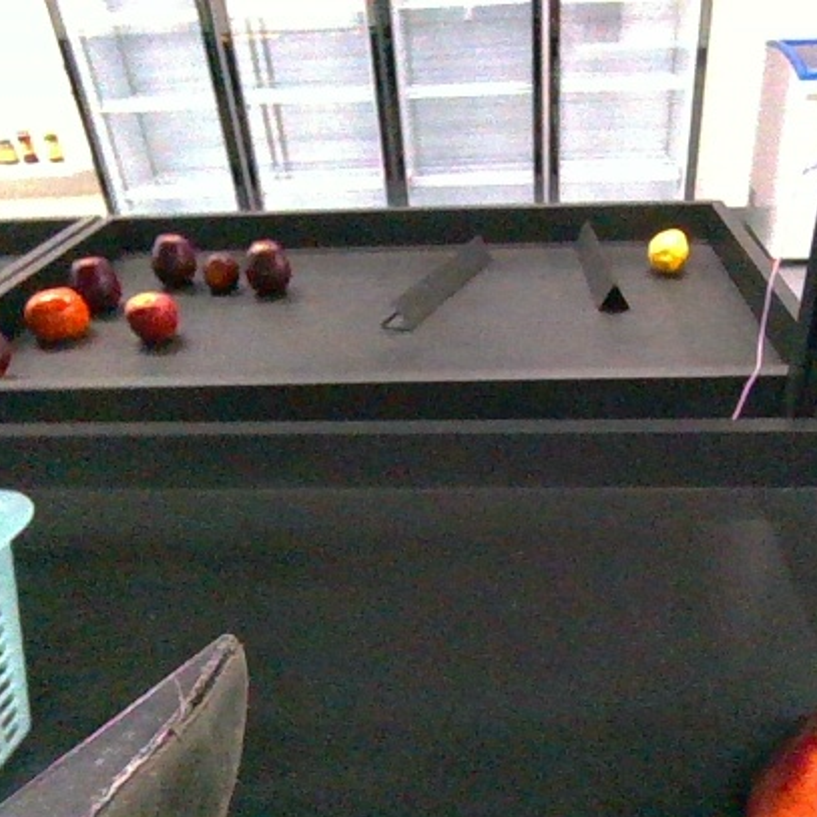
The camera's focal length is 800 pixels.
(1) To bring the camera into contact with one of the orange-red fruit at x=809, y=801 or the apple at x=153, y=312, which needs less travel?
Solution: the orange-red fruit
(2) Which side of the apple, left or right in the camera view, faces away from the orange-red fruit at x=809, y=801?
Solution: left
(3) Would rotating the camera to the left push the orange-red fruit at x=809, y=801 further from the centre of view?
Solution: yes
(4) After exchanging the two side halves of this picture, would the left half contain the apple?
Solution: no
(5) Would the orange-red fruit at x=809, y=801 need a longer hook than the apple to pull it in to the camera?
Solution: no
